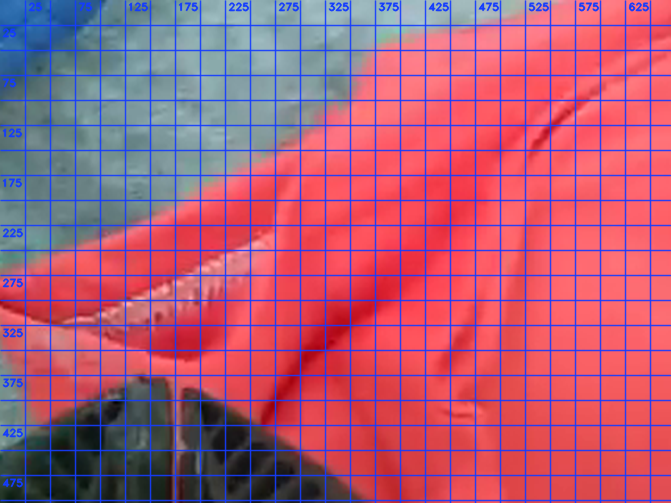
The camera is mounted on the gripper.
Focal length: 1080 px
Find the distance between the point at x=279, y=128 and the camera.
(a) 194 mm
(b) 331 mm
(a) 194 mm
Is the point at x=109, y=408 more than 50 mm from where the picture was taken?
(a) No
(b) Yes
(b) Yes
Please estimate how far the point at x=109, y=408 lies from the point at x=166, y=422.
7 mm.
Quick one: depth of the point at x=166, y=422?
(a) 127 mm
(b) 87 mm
(a) 127 mm
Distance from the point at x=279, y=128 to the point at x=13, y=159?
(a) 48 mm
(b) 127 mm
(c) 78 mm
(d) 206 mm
(a) 48 mm
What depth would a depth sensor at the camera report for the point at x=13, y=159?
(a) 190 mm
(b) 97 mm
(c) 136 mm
(a) 190 mm
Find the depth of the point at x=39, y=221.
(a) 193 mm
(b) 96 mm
(a) 193 mm
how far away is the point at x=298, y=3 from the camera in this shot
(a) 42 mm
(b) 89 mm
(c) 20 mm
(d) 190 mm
(d) 190 mm
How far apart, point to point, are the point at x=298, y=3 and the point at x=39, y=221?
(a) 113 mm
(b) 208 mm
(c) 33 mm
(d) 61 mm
(d) 61 mm
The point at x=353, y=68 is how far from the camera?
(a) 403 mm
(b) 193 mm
(b) 193 mm
